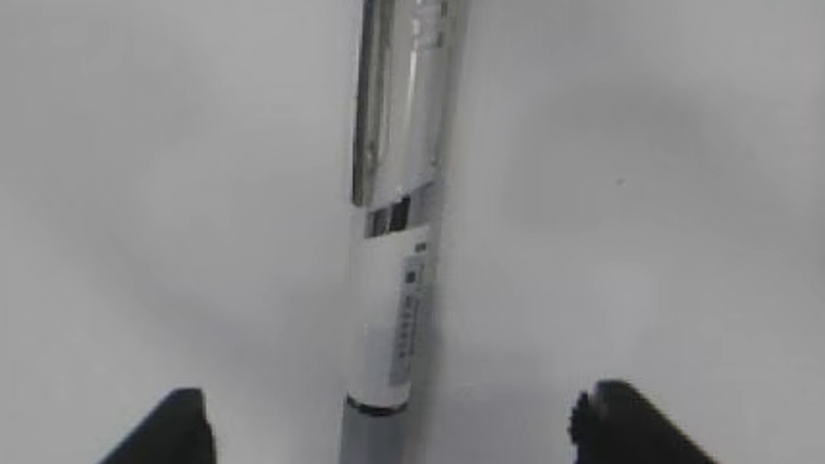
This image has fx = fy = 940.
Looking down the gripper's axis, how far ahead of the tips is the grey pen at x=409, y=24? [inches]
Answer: Roughly 2 inches ahead of the tips.
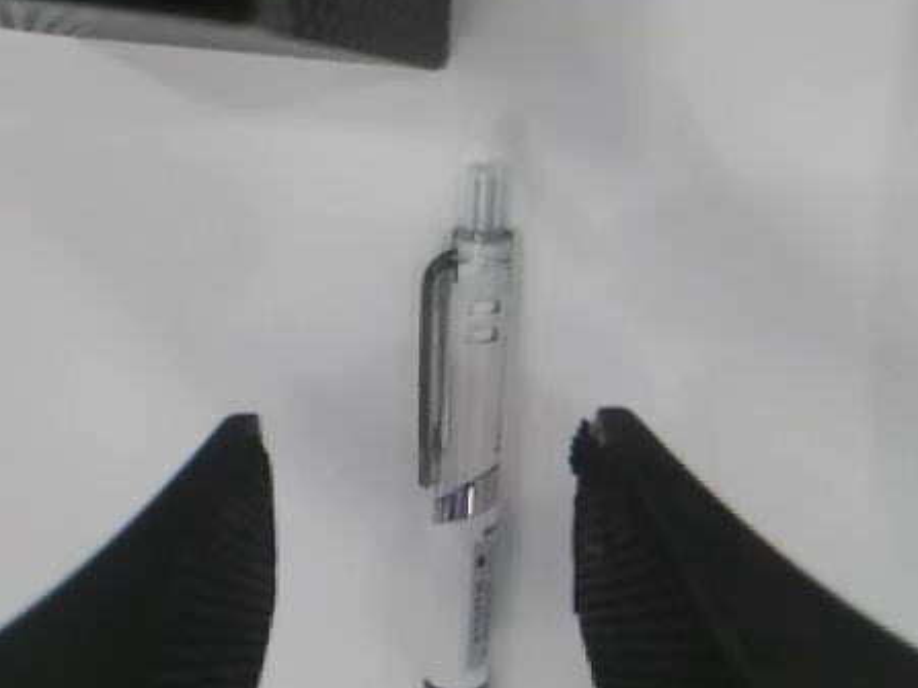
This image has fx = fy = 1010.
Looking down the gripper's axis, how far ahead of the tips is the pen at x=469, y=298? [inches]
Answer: Roughly 2 inches ahead of the tips.
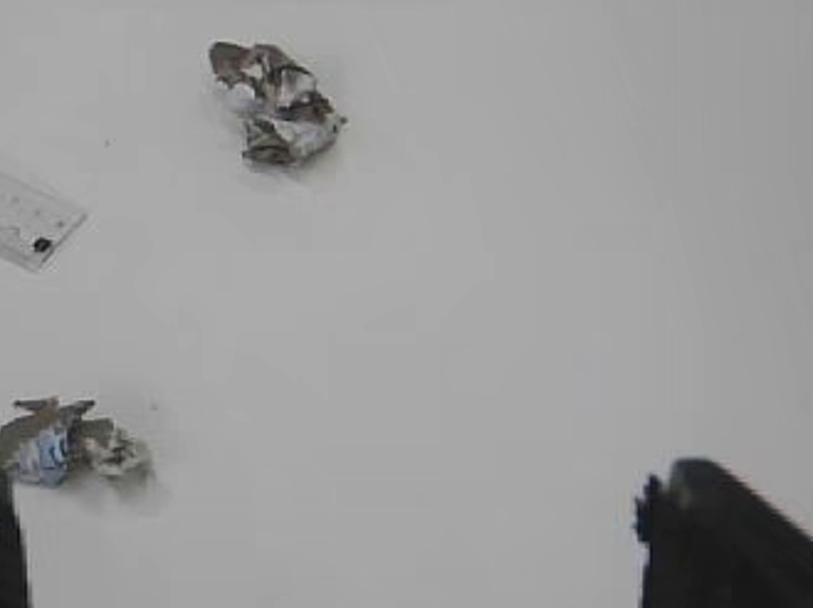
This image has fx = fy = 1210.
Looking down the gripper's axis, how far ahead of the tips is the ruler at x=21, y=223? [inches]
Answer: Roughly 12 inches ahead of the tips.
